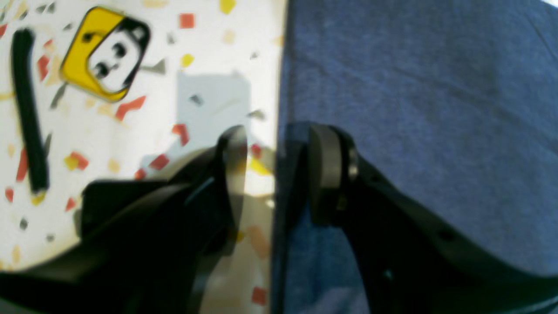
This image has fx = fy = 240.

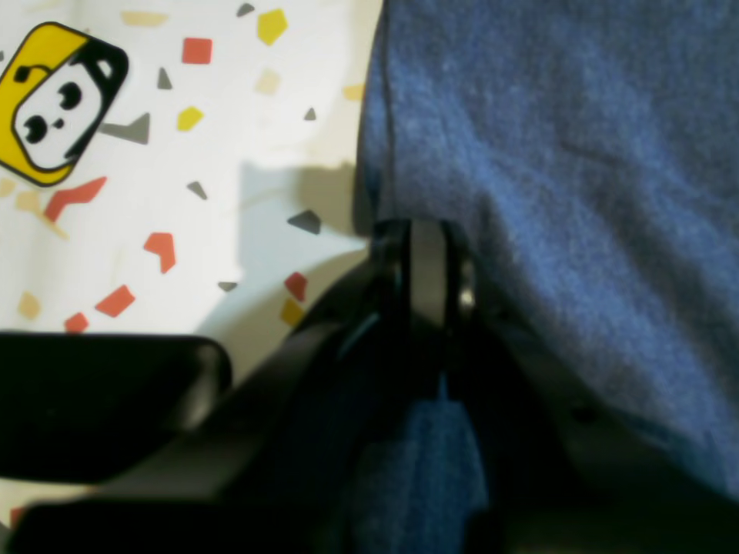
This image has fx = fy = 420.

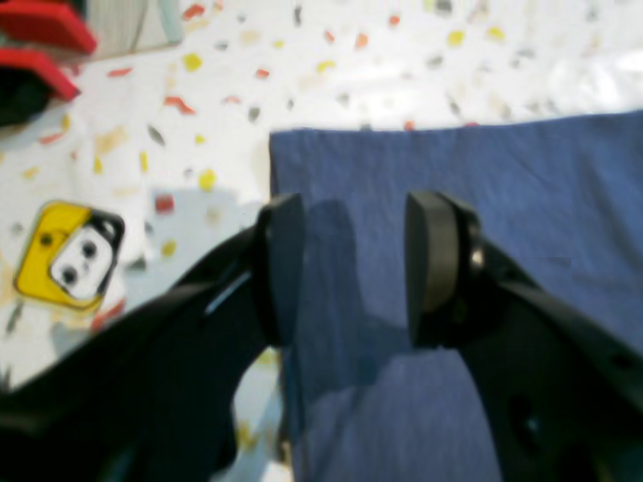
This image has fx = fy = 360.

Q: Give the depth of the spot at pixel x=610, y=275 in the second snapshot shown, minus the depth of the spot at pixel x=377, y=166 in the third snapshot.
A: -3.5 in
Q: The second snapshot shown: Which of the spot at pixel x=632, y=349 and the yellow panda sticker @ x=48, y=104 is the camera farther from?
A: the yellow panda sticker @ x=48, y=104
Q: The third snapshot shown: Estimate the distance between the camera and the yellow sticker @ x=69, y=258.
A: 8.0 in
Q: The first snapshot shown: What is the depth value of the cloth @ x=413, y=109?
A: 5.0 in
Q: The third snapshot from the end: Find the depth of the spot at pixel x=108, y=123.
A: 5.3 in
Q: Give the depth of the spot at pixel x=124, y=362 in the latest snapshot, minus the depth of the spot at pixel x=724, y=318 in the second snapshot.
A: -1.9 in
